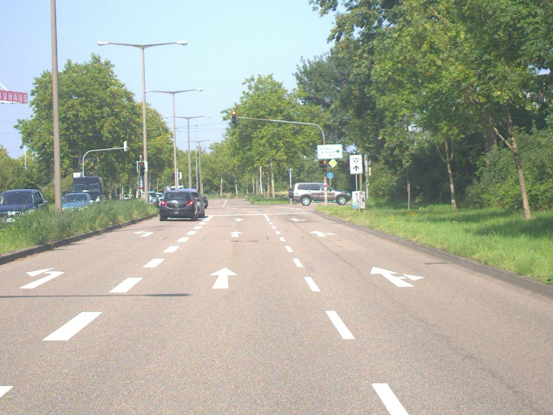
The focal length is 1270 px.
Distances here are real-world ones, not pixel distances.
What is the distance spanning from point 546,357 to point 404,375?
166 centimetres

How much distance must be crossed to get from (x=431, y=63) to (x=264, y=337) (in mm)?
24378

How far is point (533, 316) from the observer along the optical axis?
14.7m

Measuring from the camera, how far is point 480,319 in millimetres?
14843

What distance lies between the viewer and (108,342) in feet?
41.5

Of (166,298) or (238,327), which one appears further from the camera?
(166,298)

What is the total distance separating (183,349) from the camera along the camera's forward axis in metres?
12.0

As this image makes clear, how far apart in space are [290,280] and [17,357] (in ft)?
31.9

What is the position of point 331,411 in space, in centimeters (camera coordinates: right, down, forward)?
(38, 140, 873)

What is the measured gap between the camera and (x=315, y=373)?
10546 mm

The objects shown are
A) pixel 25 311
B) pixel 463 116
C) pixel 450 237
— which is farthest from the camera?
pixel 463 116

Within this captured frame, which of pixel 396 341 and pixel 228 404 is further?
pixel 396 341

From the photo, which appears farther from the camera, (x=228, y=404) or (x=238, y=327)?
(x=238, y=327)

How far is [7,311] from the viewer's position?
15677 mm

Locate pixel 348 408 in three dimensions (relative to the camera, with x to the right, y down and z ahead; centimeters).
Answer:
(50, 139, 879)

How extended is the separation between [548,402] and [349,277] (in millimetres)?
12573

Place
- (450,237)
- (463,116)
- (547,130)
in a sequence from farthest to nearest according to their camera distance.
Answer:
(547,130) > (463,116) > (450,237)

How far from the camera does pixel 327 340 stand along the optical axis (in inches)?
504

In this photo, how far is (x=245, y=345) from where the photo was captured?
12.3 m

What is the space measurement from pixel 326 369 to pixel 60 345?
301 centimetres

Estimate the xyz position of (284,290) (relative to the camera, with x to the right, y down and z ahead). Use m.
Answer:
(0.12, 1.24, 19.15)

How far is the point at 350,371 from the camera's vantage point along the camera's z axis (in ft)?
34.9

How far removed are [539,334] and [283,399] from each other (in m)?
4.51
